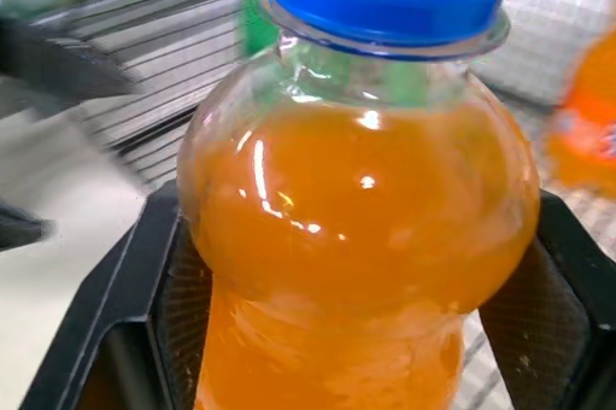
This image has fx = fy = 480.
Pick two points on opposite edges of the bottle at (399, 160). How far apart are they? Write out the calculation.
True size: about 5.4 cm
Edges: (179, 160), (533, 160)
Apparent size = 533 - 179 = 354 px
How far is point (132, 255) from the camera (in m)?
0.07
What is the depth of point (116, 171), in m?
0.32
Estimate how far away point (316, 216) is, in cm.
6.1
